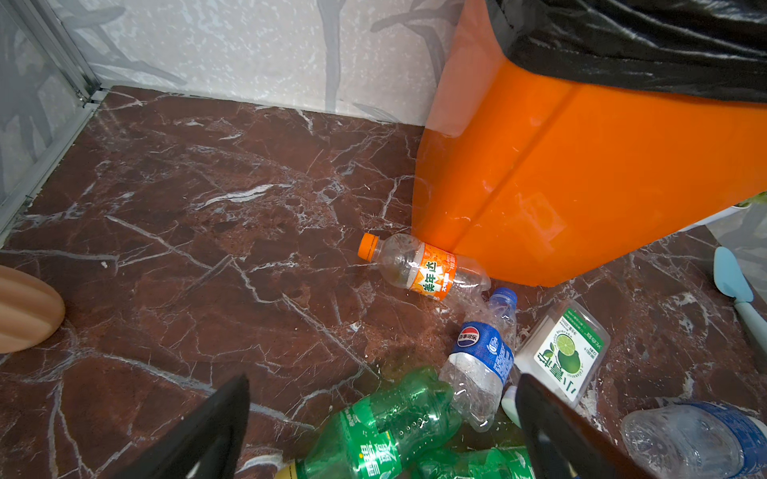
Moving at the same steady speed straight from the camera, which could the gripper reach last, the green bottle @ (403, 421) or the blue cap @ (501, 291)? the blue cap
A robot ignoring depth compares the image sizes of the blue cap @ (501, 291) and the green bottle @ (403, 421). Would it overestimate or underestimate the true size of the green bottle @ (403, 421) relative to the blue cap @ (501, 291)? overestimate
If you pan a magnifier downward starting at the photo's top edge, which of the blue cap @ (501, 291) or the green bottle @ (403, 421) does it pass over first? the blue cap
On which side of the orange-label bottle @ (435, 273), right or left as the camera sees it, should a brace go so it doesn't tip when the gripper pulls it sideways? left
